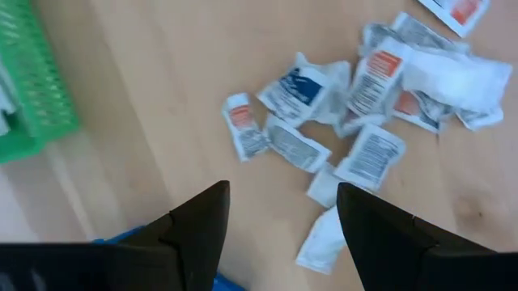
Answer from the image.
Is the gripper's fingertip position past the white packet at x=303, y=152 after moving 5 cm forward?
=> no
relative to the white packet at x=303, y=152, is the small packet at x=324, y=243 down or up in the photo
=> down
In the frame, is the small packet at x=324, y=243 left or right of the gripper jaws?
=> right
Left or right: which lateral move takes the gripper toward the white packet at x=303, y=152?
=> right
